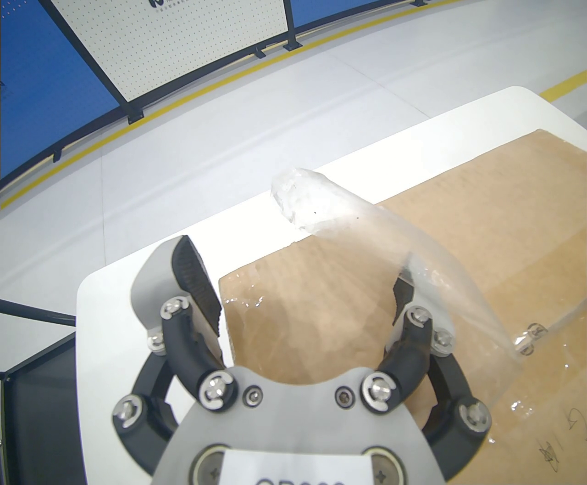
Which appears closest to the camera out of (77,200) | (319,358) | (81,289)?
(319,358)

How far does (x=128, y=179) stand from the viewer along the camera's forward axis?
1422 millimetres

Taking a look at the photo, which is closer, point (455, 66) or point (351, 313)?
point (351, 313)

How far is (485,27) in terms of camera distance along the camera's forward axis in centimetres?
171.3

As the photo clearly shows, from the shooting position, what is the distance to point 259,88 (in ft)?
5.483

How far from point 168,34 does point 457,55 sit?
2.165 m

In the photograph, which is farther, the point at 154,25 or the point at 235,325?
the point at 154,25

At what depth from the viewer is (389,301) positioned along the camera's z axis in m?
0.122

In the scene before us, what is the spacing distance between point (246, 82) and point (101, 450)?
216.5cm

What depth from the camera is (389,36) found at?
5.830ft

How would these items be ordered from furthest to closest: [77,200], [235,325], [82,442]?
[77,200] > [82,442] > [235,325]

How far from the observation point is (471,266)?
0.432ft

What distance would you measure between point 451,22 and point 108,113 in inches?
122.80

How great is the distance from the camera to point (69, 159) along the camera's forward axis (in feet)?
5.422

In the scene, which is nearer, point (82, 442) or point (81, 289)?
point (82, 442)

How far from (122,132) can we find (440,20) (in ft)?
9.868

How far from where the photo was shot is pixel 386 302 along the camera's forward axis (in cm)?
12.2

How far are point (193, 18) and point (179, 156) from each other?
1039 millimetres

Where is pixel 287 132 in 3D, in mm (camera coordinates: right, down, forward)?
(-78, -706, 1397)

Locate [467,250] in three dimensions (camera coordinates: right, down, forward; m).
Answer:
(0.107, 0.005, 0.137)

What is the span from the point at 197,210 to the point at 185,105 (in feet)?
3.667

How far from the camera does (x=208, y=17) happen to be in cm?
149.7

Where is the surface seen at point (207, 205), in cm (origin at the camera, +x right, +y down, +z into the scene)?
(-51.9, -21.0, 122.1)
